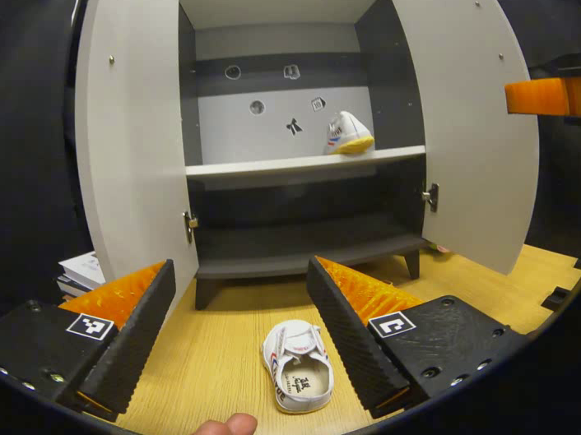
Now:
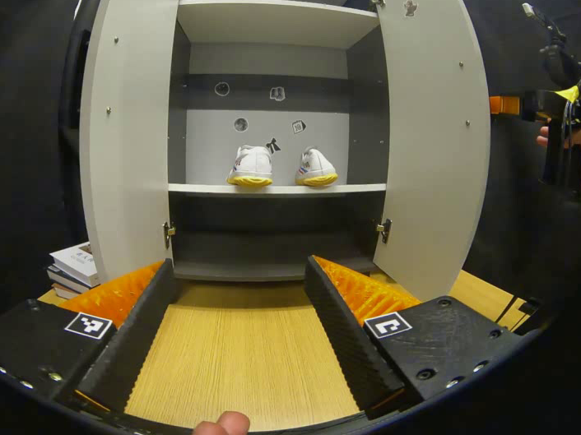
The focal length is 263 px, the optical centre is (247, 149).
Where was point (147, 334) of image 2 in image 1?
on the gripper
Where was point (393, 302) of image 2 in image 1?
on the gripper
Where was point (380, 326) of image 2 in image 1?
on the gripper
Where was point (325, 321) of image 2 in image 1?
on the gripper
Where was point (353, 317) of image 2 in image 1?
on the gripper
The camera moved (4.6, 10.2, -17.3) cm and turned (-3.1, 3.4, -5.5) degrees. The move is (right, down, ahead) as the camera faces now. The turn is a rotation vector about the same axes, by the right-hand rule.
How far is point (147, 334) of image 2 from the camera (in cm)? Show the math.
Same point in image 1: it moves with the camera, so can't triangulate
Estimated depth ~ 8.1 cm
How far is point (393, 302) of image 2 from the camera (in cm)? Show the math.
Same point in image 1: it moves with the camera, so can't triangulate
Estimated depth ~ 8.3 cm
